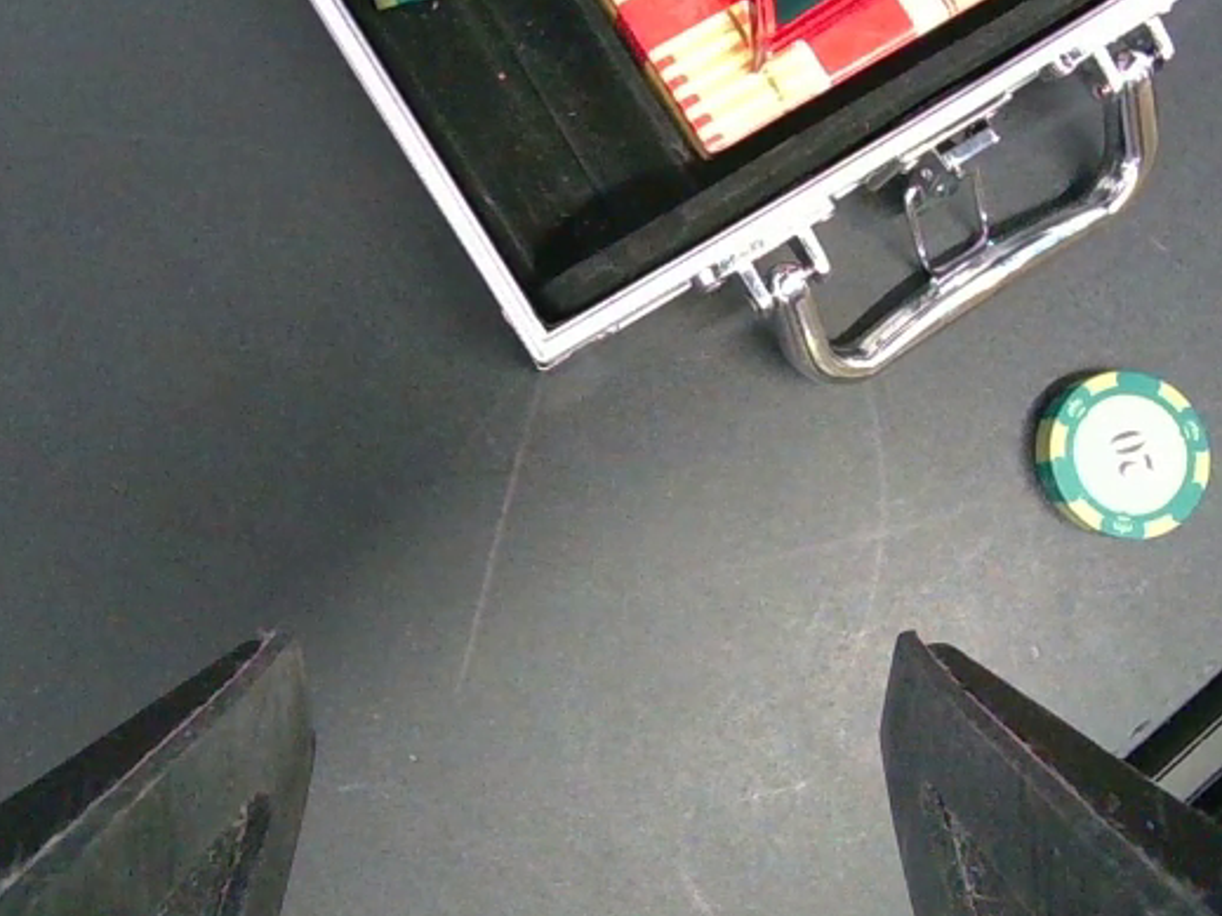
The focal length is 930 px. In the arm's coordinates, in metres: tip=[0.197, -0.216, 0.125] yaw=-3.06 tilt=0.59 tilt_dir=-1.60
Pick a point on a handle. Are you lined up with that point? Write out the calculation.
Handle: pixel (990, 274)
Going straight down, the gripper lands at: (562, 588)
Error right in the picture ≈ 0.099 m
Error up in the picture ≈ 0.074 m
Picture right, in the arm's axes = (cos(yaw), sin(yaw)) = (cos(-3.06), sin(-3.06)) = (-0.997, -0.082)
Picture up, in the arm's axes = (-sin(yaw), cos(yaw)) = (0.082, -0.997)
Move = error right * picture right + error up * picture up = 0.099 * (-0.997, -0.082) + 0.074 * (0.082, -0.997) = (-0.093, -0.082) m
Goal = tip + move = (0.197, -0.216) + (-0.093, -0.082) = (0.104, -0.298) m
Length of the move = sqrt((-0.093)^2 + (-0.082)^2) = 0.124 m
Lined up (within 0.02 m)? 0.124 >= 0.02, so no
